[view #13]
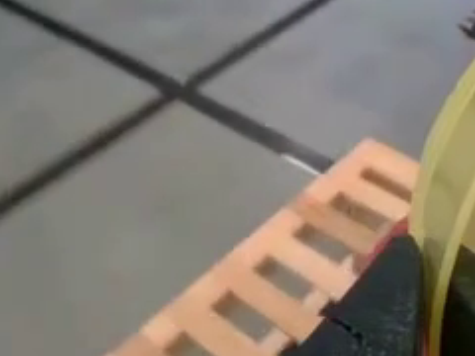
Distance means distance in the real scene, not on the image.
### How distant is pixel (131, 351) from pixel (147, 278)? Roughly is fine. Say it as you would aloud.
One hundred thirty-nine centimetres

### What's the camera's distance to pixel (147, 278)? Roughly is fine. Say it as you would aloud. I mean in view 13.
One hundred sixty-six centimetres

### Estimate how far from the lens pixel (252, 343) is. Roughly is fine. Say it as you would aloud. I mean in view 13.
Twenty-eight centimetres

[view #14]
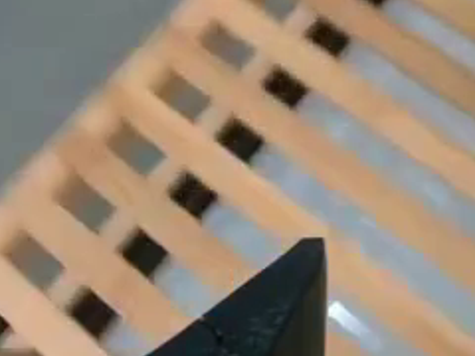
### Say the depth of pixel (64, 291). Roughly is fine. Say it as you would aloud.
Twenty-five centimetres

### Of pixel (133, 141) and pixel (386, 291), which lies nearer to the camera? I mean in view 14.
Pixel (386, 291)

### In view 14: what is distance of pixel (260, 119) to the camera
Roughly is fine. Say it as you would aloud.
Twenty-five centimetres

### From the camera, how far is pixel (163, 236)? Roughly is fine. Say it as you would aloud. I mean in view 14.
Twenty-five centimetres

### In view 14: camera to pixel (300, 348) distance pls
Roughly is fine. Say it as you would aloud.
Eight centimetres

